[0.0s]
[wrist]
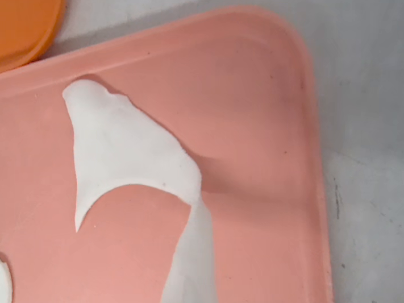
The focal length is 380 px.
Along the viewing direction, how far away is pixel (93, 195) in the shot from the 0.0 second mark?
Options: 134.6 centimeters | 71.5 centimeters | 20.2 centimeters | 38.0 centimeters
20.2 centimeters
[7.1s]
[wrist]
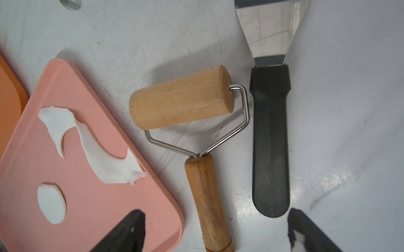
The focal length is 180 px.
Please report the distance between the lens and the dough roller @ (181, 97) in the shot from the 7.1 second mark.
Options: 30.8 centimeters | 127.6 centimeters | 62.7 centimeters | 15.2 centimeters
15.2 centimeters
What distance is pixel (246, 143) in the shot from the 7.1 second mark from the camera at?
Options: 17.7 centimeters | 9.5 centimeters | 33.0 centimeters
17.7 centimeters
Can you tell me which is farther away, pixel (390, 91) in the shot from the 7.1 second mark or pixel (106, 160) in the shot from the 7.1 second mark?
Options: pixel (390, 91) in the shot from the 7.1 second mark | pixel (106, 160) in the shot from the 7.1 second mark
pixel (106, 160) in the shot from the 7.1 second mark
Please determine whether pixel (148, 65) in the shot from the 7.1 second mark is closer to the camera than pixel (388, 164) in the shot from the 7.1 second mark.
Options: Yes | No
No
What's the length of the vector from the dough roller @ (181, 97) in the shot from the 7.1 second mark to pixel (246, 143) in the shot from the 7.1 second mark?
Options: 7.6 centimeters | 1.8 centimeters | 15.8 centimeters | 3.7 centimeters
7.6 centimeters
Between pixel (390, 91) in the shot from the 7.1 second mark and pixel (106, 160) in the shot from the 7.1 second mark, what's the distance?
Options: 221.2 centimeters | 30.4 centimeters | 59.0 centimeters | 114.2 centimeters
30.4 centimeters
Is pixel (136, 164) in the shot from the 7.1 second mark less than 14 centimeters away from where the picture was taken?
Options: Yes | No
No
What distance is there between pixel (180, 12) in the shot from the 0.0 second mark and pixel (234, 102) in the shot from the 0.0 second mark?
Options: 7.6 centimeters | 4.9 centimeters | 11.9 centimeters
4.9 centimeters
